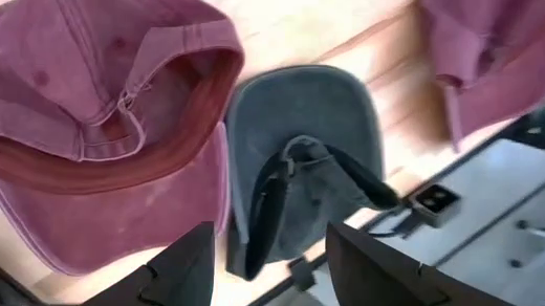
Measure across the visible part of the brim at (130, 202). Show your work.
True span ≈ 14.7 cm
Edge pixels: (16, 229), (227, 181)
Span in the image = sqrt((227 - 16)^2 + (229 - 181)^2) = 216 px
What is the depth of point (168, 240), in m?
0.294
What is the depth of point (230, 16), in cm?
27.1
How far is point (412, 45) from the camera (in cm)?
34.9
